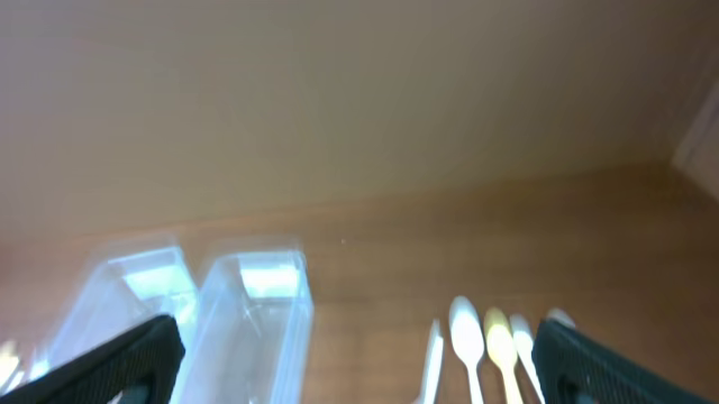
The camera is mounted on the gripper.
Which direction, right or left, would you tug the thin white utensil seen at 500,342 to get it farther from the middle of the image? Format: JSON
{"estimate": "right"}
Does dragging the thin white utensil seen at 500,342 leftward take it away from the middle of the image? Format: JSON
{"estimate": "no"}
